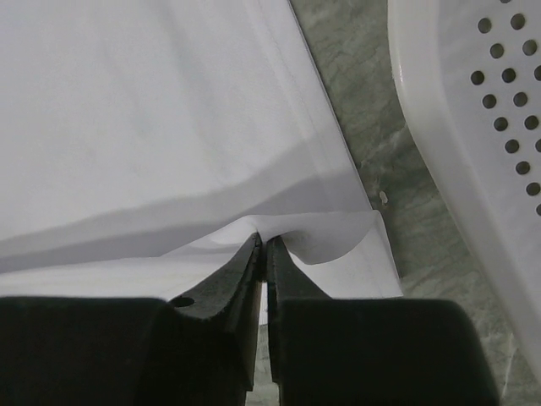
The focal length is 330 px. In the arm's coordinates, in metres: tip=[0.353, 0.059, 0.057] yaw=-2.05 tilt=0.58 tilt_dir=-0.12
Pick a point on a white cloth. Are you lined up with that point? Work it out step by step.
White cloth: pixel (162, 120)
Going straight down, the gripper lands at: (287, 207)
Offset right in the image ≈ -0.072 m
Offset up in the image ≈ 0.048 m
Image right, in the arm's axes = (cos(yaw), sin(yaw)) = (cos(-2.05), sin(-2.05)) = (-0.461, -0.887)
Image up, in the arm's axes = (-sin(yaw), cos(yaw)) = (0.887, -0.461)
Move = offset right × image right + offset up × image up = -0.072 × (-0.461, -0.887) + 0.048 × (0.887, -0.461) = (0.076, 0.042) m
New position = tip + move = (0.353, 0.059) + (0.076, 0.042) = (0.429, 0.101) m
Distance to move = √(0.076² + 0.042²) = 0.087 m
Lined up (within 0.02 m)? 0.087 ≥ 0.02, so no
